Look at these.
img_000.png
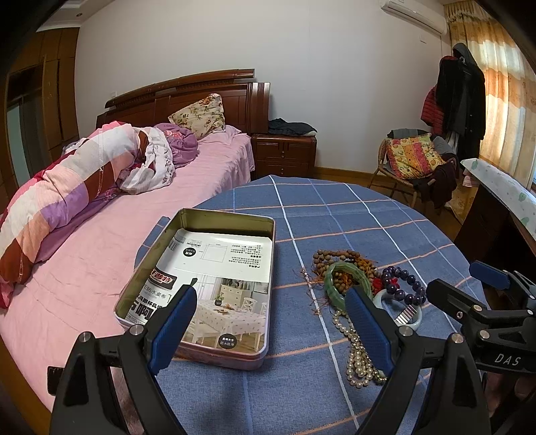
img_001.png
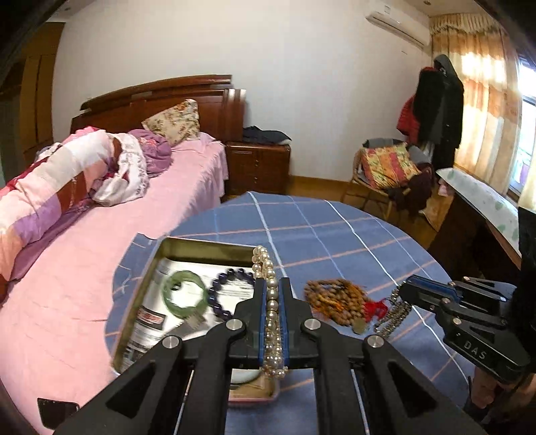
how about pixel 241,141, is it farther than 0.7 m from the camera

Yep.

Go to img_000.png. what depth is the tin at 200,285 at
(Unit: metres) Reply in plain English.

The camera is 0.24 m from the tin at 200,285.

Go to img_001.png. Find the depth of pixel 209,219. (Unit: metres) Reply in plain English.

Close to 0.38 m.

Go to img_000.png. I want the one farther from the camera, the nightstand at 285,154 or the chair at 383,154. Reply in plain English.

The nightstand, I'd say.

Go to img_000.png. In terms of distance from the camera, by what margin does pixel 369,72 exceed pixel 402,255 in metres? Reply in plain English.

1.08 m behind.

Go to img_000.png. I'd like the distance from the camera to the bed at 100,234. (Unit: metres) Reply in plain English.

The depth is 0.53 m.

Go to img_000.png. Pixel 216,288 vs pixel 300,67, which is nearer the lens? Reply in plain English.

Closer: pixel 216,288

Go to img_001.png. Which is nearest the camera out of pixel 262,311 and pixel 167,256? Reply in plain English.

Going with pixel 262,311.

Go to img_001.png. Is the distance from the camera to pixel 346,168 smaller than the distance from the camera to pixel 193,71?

Nope.

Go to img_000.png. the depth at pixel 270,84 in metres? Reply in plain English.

Estimated at 1.45 m.

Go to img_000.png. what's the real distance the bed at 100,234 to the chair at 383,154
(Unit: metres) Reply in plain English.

Around 1.71 m.

